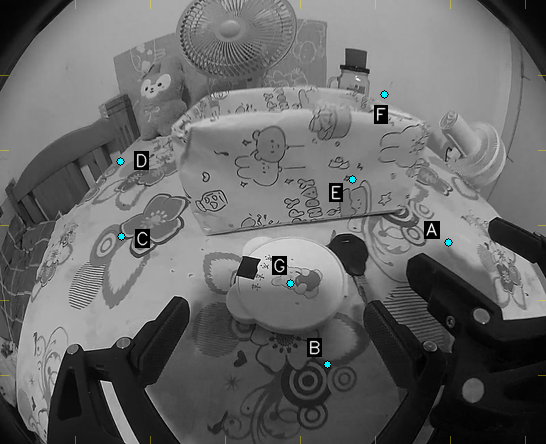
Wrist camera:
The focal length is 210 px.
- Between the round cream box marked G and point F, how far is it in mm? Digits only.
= 687
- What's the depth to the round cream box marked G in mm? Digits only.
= 134
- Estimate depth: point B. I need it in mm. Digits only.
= 105
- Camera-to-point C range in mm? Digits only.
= 186
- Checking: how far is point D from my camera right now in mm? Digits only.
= 347
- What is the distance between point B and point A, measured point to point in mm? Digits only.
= 170
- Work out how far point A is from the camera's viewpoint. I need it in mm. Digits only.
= 160
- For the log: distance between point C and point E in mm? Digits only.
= 234
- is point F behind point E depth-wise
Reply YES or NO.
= YES
